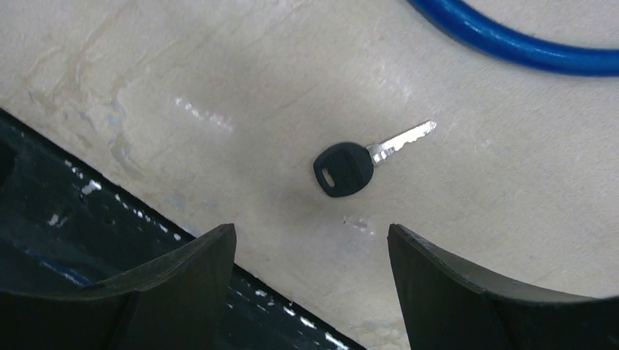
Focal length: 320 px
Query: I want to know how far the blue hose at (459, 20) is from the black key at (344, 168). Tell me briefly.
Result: About 0.082 m apart.
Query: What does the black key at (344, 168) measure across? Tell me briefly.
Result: Maybe 0.029 m.
